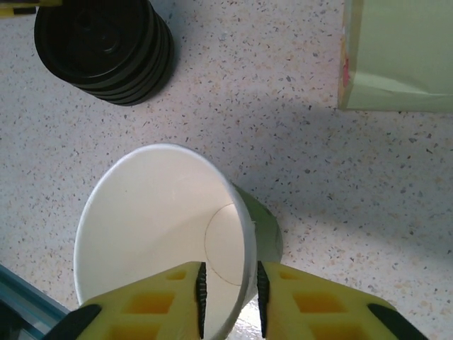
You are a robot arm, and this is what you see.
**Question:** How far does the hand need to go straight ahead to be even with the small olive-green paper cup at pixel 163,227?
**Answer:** 6 cm.

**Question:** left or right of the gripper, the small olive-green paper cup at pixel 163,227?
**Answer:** Left.

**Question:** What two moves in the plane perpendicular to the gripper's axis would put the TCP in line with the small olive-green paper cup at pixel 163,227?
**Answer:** Left: 4 cm and down: 3 cm.

